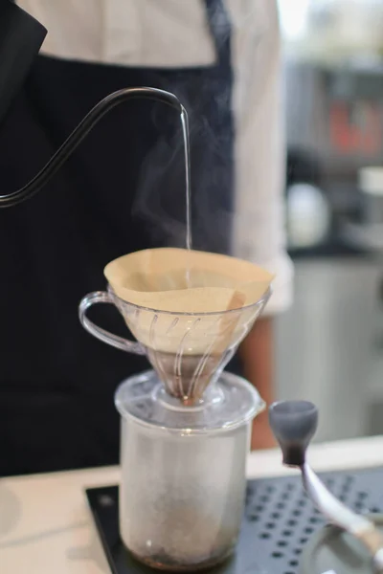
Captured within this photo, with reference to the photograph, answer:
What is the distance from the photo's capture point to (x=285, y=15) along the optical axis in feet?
7.22

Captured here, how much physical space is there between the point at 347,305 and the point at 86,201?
48.7 inches

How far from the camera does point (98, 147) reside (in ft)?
2.60

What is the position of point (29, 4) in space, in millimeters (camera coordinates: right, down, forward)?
(-166, -290, 716)

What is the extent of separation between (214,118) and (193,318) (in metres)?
0.36

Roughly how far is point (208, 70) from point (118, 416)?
430 mm

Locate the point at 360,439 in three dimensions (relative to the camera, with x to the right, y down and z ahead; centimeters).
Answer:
(19, 17, 79)

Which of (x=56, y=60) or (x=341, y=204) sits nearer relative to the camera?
(x=56, y=60)

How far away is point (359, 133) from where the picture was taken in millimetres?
2346

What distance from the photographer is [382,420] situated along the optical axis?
1986 mm

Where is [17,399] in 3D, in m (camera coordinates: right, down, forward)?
(-0.21, 0.13, 0.82)

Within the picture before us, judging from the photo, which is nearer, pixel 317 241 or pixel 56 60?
pixel 56 60

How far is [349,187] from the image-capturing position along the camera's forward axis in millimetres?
2305

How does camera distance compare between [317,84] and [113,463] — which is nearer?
[113,463]

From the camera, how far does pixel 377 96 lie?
2.30 metres

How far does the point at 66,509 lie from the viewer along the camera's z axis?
0.64m

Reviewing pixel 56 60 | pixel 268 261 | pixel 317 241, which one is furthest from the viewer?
pixel 317 241

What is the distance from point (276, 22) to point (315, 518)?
57 centimetres

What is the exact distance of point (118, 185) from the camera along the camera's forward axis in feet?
2.64

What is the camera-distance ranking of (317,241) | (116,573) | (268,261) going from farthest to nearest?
(317,241) → (268,261) → (116,573)

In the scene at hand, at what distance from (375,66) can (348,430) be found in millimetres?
1174

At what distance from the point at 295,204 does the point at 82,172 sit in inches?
51.9

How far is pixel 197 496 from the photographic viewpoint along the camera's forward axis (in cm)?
53
